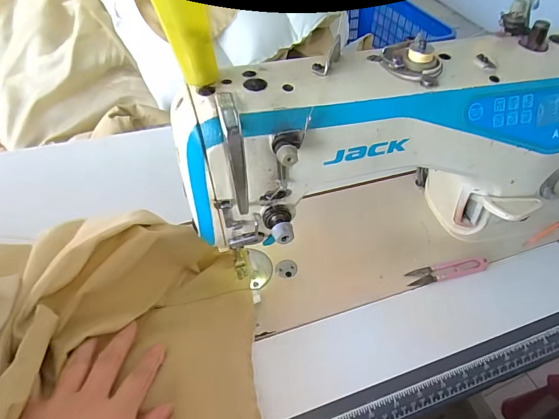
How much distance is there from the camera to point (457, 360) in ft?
1.173

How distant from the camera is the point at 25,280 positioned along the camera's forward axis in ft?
1.192

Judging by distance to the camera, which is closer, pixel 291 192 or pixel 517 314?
pixel 291 192

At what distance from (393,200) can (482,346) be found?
0.749ft

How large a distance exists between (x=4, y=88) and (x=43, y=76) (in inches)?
3.17

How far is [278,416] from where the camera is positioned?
339 millimetres

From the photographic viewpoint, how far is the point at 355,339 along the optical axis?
1.245ft

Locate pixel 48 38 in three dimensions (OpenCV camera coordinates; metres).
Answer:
(-0.393, -0.296, 0.758)

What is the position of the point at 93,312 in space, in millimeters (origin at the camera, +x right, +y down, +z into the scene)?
(-158, 90, 362)

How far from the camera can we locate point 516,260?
44.1 cm

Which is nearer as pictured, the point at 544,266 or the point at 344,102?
the point at 344,102

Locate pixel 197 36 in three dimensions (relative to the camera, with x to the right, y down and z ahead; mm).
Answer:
(-54, -117, 284)

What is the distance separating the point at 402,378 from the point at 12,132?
755mm

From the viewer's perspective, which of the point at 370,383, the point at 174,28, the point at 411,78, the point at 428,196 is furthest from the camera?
the point at 428,196

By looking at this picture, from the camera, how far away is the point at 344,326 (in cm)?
39.2

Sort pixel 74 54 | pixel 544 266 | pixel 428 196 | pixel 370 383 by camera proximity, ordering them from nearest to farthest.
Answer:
pixel 370 383 → pixel 544 266 → pixel 428 196 → pixel 74 54

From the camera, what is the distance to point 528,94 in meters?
0.320

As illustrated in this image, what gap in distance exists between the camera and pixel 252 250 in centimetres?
46.9

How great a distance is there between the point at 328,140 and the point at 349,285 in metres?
0.194

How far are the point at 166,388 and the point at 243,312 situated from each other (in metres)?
0.102

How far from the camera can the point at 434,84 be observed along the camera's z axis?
307 mm

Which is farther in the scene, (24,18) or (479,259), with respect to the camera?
(24,18)

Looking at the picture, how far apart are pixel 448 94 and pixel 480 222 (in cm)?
20.0
